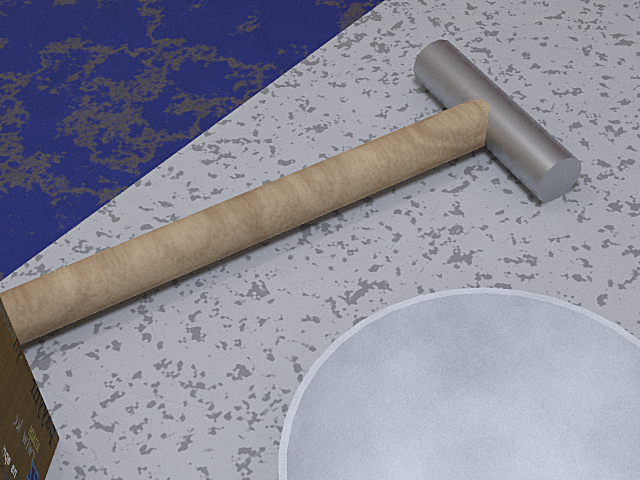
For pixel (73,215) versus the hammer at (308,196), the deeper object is pixel (73,215).
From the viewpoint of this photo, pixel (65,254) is 50.0 cm away.
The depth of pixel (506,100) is 52.4 cm.
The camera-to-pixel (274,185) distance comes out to 49.0 cm.
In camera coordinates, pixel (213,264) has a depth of 49.2 cm.
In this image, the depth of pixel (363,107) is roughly 56.5 cm.
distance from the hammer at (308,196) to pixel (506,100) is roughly 11.7 cm
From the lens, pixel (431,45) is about 55.7 cm away.
